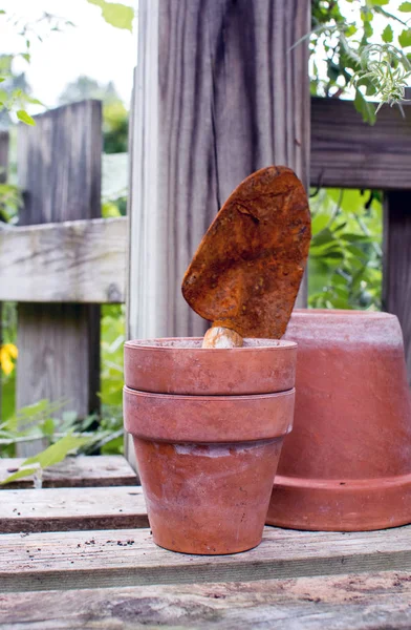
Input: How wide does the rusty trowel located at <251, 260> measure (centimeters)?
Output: 7.4 cm
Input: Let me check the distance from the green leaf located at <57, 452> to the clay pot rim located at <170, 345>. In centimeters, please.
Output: 16.0 cm
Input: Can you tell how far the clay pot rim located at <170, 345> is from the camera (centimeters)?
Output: 77.9 cm
